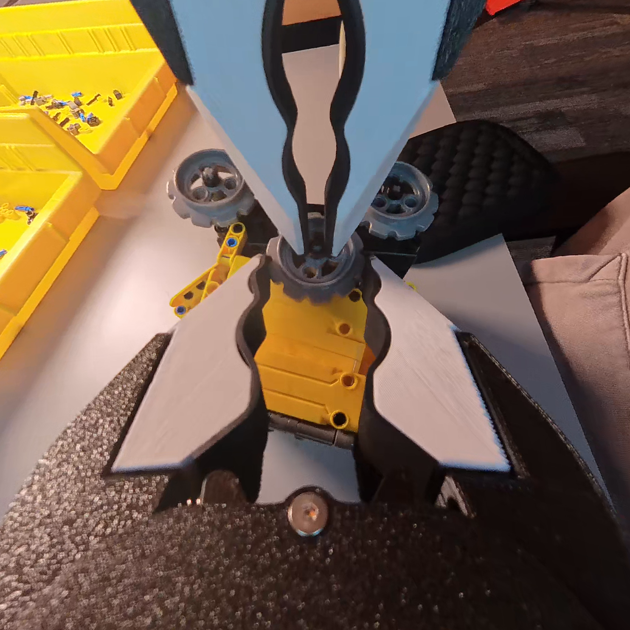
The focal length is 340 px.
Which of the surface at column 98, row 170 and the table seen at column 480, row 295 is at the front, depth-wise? I'd say the table seen at column 480, row 295.
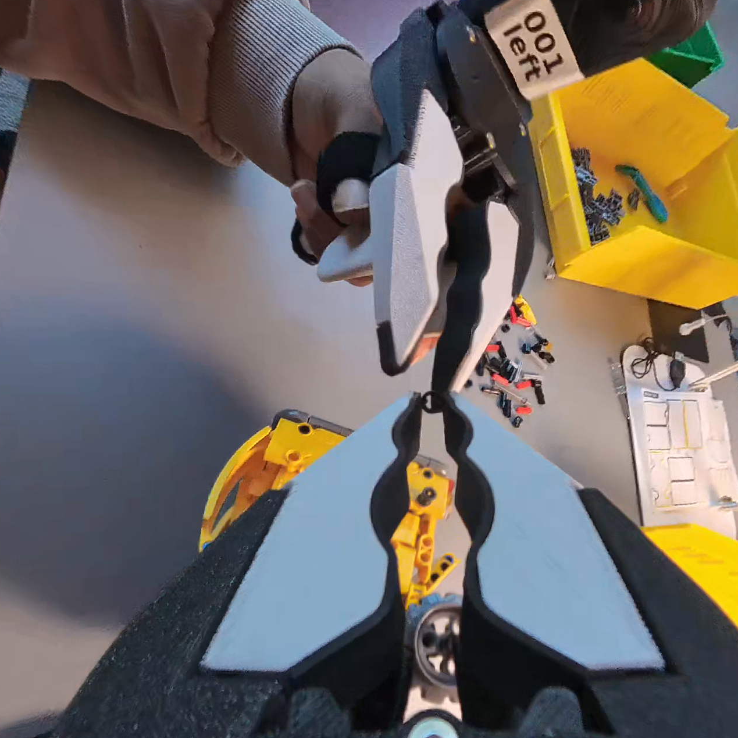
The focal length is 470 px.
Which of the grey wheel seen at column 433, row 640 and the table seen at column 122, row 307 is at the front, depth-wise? I'd say the grey wheel.
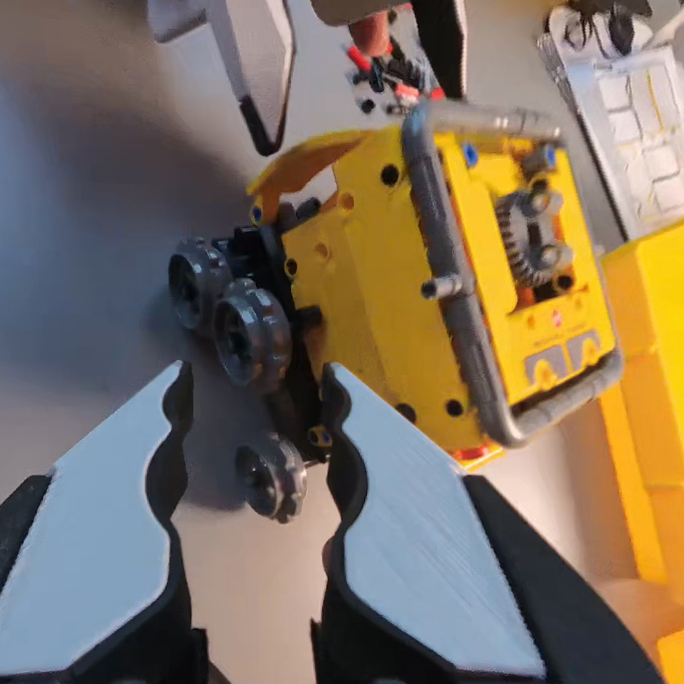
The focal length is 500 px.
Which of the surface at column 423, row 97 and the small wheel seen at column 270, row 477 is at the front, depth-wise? I'd say the small wheel seen at column 270, row 477.
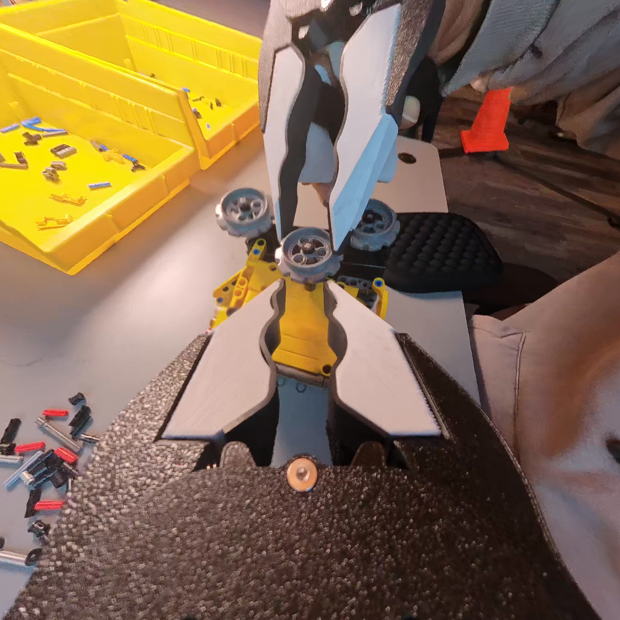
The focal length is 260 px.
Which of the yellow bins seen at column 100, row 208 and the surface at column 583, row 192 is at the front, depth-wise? I'd say the yellow bins seen at column 100, row 208.
